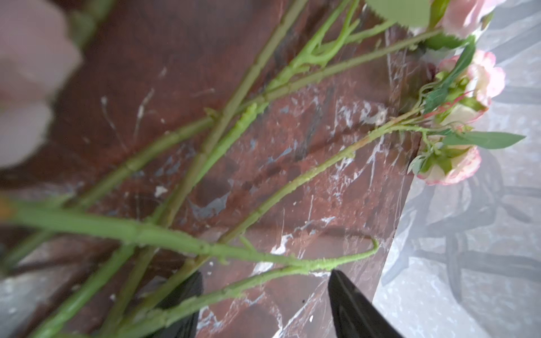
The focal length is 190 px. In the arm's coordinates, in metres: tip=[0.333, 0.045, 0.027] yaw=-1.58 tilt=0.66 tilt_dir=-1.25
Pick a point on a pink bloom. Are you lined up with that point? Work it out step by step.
Pink bloom: at (466, 163)
Going straight down, the gripper lands at: (239, 254)
Gap right in the image ≈ 0.253 m
Gap up in the image ≈ 0.024 m
Image right, in the arm's axes = (cos(yaw), sin(yaw)) = (cos(-1.58), sin(-1.58)) = (-0.009, -1.000)
Image up, in the arm's axes = (-sin(yaw), cos(yaw)) = (1.000, -0.009)
Move = gap right × image right + gap up × image up = 0.253 × (-0.009, -1.000) + 0.024 × (1.000, -0.009) = (0.022, -0.253) m
Target = tip + move = (0.333, 0.045) + (0.022, -0.253) = (0.355, -0.208) m
Length of the move = √(0.022² + (-0.253)²) = 0.254 m
Lined up (within 0.02 m)? 0.254 ≥ 0.02, so no
